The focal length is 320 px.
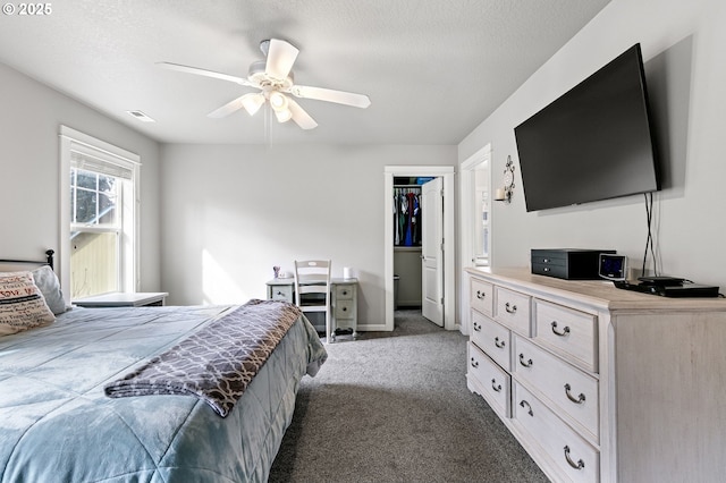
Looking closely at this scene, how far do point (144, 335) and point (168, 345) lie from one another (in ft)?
0.84

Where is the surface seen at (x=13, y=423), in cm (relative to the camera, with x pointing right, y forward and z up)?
(-92, 84, -48)

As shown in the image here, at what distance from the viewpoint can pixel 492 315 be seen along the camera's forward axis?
202cm

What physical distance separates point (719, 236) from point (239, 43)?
8.40ft

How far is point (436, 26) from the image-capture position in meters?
1.86

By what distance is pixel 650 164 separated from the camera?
1380 millimetres

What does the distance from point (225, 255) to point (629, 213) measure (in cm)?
401

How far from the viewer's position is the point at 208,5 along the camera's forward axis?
169 cm

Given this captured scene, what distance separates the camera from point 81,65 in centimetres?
226

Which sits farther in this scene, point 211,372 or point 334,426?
point 334,426

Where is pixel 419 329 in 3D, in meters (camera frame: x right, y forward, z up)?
(0.74, 4.17, -1.15)

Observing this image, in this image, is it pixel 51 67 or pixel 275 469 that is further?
pixel 51 67

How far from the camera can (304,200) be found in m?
4.13

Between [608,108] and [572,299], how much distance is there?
100 cm

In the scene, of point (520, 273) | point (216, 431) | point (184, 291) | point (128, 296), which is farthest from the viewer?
point (184, 291)

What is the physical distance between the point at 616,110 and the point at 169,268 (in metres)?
4.63

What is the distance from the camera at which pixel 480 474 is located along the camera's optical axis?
5.18 ft

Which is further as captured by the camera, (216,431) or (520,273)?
(520,273)

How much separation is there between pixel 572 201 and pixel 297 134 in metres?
2.93

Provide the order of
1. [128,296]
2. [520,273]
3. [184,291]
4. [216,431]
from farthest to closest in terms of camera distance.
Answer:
1. [184,291]
2. [128,296]
3. [520,273]
4. [216,431]

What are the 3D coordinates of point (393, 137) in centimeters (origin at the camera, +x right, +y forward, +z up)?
(37, 388, 126)

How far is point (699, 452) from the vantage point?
42.5 inches

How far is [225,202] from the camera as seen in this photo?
411 cm
